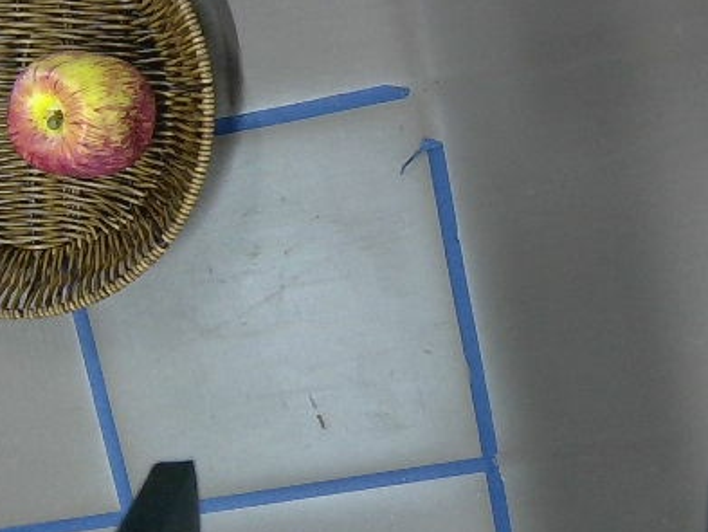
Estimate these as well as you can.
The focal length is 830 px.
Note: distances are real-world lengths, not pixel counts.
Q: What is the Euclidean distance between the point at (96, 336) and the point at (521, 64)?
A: 31.5 centimeters
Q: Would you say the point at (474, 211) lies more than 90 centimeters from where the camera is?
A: No
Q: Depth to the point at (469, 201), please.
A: 49.9 centimeters
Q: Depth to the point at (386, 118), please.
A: 49.2 centimeters
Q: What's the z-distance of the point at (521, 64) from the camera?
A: 47.7 centimeters
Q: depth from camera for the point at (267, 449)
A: 54.8 centimeters
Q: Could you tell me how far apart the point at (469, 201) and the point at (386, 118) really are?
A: 7.0 centimeters
